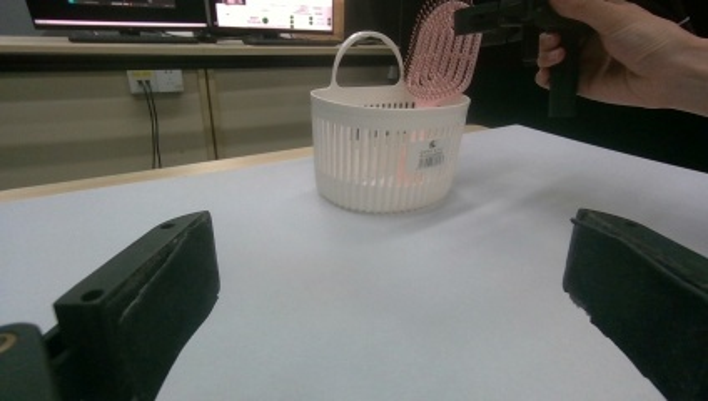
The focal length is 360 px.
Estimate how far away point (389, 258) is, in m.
0.280
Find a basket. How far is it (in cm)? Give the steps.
Pixel: (386, 142)
Endpoints: (312, 111), (460, 140)
Size in pixels = sqrt((460 - 312)^2 + (140 - 111)^2) = 151 px
Physical size ≈ 14.0 cm
Distance = focal length * physical size / size in pixels = 360 * 14.0 / 151 = 33.4 cm
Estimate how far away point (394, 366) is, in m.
0.191
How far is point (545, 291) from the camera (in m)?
0.251
